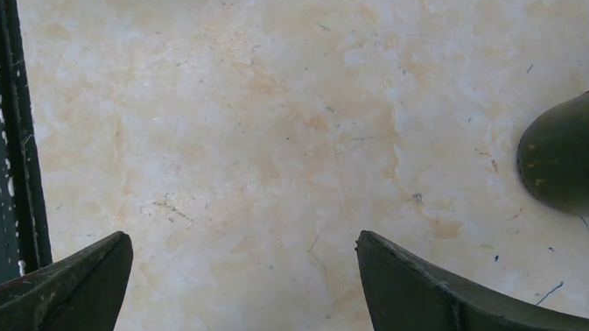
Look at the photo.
What's the approach-axis offset to the dark green bottle from the fingertips, in mm? Just the number. -> 63
What's the lateral misalignment of the dark green bottle relative to the jaws, in mm? -> 174 to the right
